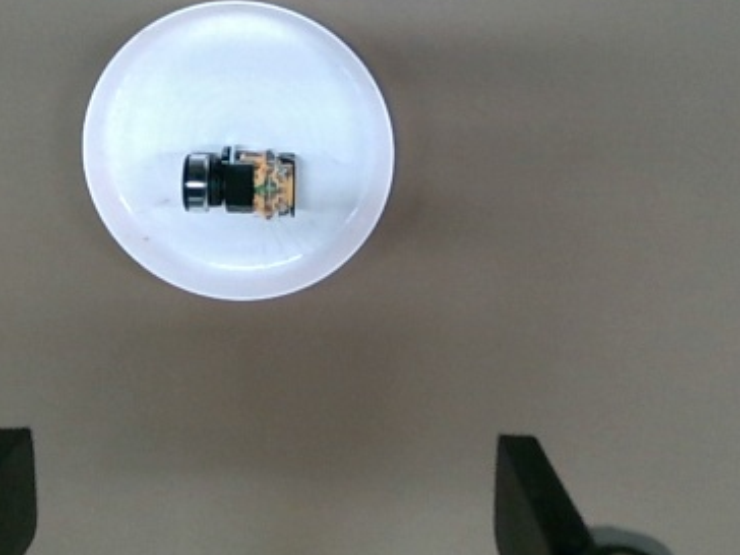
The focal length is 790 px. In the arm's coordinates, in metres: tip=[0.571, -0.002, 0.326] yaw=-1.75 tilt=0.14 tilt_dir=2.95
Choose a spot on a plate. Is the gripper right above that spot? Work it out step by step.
Plate: pixel (249, 74)
Going straight down, the gripper lands at: (301, 128)
Gap right in the image: about -0.030 m
Gap up in the image: about 0.033 m
Image right, in the arm's axes = (cos(yaw), sin(yaw)) = (cos(-1.75), sin(-1.75)) = (-0.178, -0.984)
Image up, in the arm's axes = (-sin(yaw), cos(yaw)) = (0.984, -0.178)
Move = gap right * image right + gap up * image up = -0.030 * (-0.178, -0.984) + 0.033 * (0.984, -0.178) = (0.038, 0.024) m
Target = tip + move = (0.571, -0.002) + (0.038, 0.024) = (0.609, 0.022) m
Distance to move = sqrt(0.038^2 + 0.024^2) = 0.045 m
Lined up (within 0.02 m)? 0.045 >= 0.02, so no
